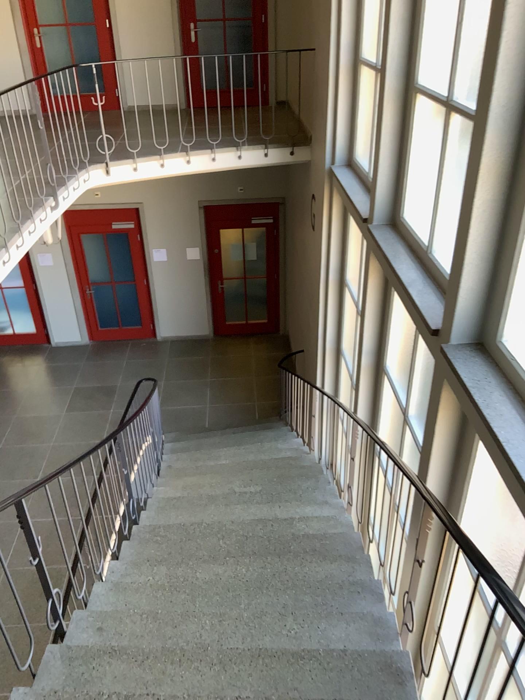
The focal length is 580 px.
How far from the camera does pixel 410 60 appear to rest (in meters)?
3.69

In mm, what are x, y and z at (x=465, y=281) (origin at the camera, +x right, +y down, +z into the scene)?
(905, -270, 2602)

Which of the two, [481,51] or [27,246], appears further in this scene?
[27,246]

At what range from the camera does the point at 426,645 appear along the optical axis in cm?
243

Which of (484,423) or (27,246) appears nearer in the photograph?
(484,423)

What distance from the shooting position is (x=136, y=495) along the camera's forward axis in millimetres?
4652

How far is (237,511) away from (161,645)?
1.83 meters

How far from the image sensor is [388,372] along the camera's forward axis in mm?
4289

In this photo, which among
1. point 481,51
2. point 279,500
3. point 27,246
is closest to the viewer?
point 481,51

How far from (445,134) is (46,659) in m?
3.21

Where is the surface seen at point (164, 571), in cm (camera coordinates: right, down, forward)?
(-58, 137, 350)

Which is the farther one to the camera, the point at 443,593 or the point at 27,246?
the point at 27,246

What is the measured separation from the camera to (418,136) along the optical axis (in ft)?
12.0

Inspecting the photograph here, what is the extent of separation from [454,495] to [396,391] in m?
1.32

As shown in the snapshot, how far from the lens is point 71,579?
296 centimetres

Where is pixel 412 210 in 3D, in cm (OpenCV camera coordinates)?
(97, -84, 373)

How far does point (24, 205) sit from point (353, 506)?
3248 millimetres

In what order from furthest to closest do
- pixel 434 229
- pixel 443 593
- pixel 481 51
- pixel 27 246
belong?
pixel 27 246 > pixel 434 229 > pixel 481 51 > pixel 443 593

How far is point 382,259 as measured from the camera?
3965 mm

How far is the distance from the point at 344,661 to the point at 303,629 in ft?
1.06

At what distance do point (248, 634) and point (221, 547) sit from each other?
108 cm

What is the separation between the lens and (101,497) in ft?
11.5

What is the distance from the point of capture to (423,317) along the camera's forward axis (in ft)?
10.0
